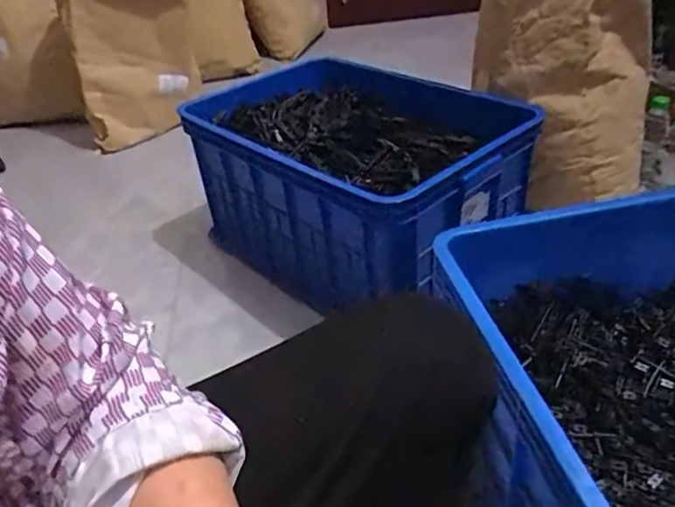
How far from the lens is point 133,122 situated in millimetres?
1653

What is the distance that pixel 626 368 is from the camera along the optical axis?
2.263ft

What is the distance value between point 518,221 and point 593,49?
0.530m

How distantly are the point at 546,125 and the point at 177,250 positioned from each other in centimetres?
79.1

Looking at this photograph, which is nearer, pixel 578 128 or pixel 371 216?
pixel 371 216

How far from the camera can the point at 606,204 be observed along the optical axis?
0.706 m

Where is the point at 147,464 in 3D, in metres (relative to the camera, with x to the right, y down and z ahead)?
(-0.092, 0.102, 0.276)

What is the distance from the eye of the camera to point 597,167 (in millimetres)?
1066

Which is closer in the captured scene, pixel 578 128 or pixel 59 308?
pixel 59 308

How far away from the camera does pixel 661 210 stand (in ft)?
2.227

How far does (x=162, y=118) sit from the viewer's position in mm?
1654

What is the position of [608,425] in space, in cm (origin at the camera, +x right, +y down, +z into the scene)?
(30.8, 19.5, 65.0)

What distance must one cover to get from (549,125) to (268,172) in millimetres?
523

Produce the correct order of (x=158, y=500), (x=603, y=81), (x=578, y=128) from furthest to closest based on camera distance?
(x=603, y=81) > (x=578, y=128) > (x=158, y=500)

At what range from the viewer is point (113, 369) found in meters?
0.303

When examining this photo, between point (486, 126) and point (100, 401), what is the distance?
3.088ft

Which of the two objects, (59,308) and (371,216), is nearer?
(59,308)

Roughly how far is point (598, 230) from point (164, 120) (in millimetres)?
1306

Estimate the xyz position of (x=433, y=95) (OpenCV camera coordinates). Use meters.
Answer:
(0.179, -0.296, 1.071)

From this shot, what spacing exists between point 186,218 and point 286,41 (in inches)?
36.34

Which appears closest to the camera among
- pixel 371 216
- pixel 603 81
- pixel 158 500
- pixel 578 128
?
pixel 158 500

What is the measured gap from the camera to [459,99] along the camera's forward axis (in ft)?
3.527

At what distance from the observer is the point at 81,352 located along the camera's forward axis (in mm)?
294
